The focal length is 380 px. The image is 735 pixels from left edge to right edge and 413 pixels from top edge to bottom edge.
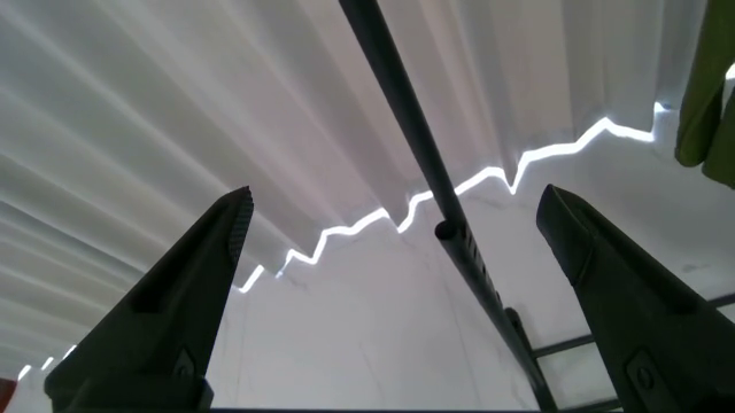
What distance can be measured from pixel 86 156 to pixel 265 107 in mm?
513

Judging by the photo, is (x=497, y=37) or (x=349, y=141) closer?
(x=497, y=37)

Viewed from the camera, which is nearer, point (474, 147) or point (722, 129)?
point (722, 129)

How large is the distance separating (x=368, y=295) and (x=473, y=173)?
0.559 meters

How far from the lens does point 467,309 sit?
1.094 metres

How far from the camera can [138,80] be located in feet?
2.947

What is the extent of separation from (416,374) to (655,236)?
0.751 m

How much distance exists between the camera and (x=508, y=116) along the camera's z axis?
1.124m

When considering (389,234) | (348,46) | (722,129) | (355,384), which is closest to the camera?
(722,129)

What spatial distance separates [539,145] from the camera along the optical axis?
1.233 metres

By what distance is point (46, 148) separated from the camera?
3.195 ft

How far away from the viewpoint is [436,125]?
112.3cm

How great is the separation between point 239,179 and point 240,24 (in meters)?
0.476

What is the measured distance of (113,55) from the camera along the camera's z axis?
33.41 inches

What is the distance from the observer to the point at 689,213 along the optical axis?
38.52 inches

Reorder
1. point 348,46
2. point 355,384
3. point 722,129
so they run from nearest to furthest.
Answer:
1. point 722,129
2. point 348,46
3. point 355,384

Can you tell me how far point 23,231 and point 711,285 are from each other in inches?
74.96

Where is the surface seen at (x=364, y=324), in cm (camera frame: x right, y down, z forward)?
(0.0, 37.5, 121.3)

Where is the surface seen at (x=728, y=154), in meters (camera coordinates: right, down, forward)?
(0.523, -0.080, 0.527)

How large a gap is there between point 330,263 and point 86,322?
108.8 centimetres

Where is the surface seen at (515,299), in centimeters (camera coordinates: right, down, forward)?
(42.9, 25.8, 105.4)

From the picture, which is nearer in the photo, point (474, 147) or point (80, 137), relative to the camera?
point (80, 137)

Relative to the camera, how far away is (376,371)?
110.5cm
